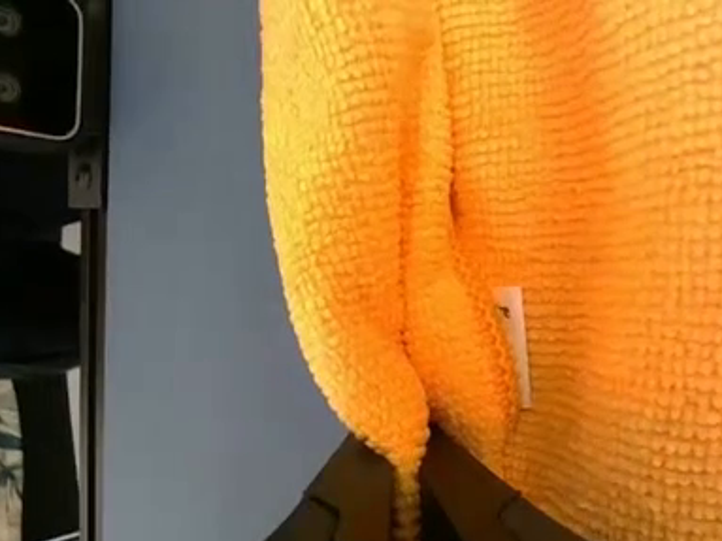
the small pale label located at (509,308) L/R: Right
the towel located at (632,161) from gripper fingertips: 5.9 cm
